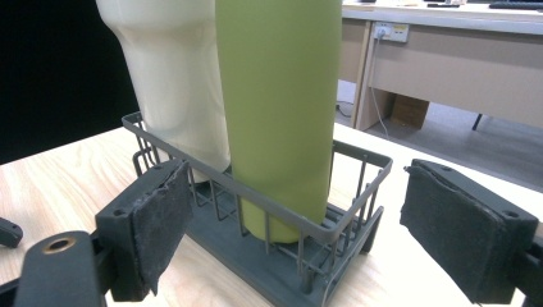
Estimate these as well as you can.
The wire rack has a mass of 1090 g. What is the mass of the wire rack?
1090 g
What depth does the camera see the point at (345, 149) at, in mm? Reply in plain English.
The range from the camera to the point at (345, 149) is 223 mm.
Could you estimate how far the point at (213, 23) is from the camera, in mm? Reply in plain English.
In this image, the depth of the point at (213, 23) is roughly 202 mm.
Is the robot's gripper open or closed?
The gripper is open, with its two jaws spread apart.
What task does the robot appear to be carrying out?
Grasping or placing an item at a rack
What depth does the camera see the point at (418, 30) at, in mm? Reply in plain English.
The point at (418, 30) appears at a camera distance of 1386 mm.
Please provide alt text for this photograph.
A robot gripper is positioned around a dark wire rack holding a green container and a whitish container on a wooden table.
